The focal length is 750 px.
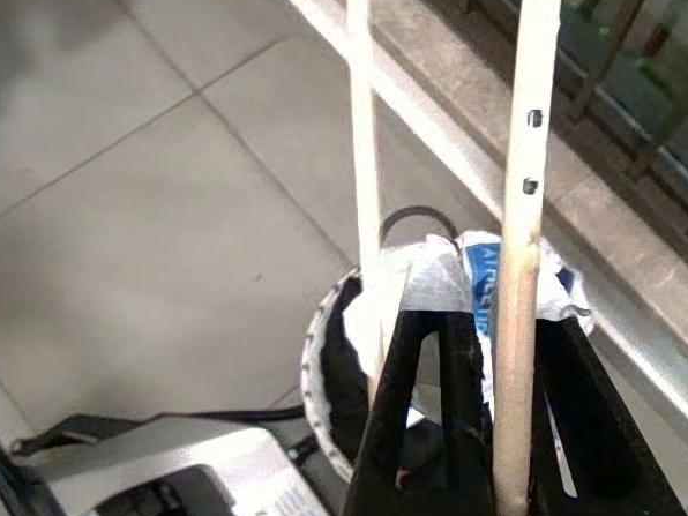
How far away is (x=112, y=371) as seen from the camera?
1.34 meters

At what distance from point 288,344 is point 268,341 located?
3.6 cm

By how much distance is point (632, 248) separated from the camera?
1.10 meters

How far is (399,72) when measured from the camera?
4.505 ft

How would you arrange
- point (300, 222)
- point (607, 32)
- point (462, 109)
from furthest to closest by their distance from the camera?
point (300, 222)
point (462, 109)
point (607, 32)

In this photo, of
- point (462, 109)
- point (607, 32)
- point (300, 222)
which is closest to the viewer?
point (607, 32)

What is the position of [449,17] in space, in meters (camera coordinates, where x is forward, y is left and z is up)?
(1.239, -0.176, 0.394)

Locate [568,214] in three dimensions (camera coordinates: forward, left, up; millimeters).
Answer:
(1132, -346, 68)

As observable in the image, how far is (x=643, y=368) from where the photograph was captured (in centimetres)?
123.8

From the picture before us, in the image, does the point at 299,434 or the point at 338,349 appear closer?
the point at 338,349

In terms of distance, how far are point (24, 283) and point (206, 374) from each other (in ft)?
1.24

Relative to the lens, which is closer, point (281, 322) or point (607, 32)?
point (607, 32)

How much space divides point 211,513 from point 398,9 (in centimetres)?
85.0

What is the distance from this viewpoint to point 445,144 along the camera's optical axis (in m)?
1.38

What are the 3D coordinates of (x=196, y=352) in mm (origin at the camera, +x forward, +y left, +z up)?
(1353, 257, -168)

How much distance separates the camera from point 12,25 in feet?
5.35

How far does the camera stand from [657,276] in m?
1.08

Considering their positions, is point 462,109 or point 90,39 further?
point 90,39

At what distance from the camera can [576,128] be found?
3.702ft

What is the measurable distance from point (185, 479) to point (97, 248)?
0.57 meters

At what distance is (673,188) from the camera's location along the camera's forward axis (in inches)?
42.13

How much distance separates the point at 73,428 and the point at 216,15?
937 millimetres

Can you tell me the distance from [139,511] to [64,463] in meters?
0.12
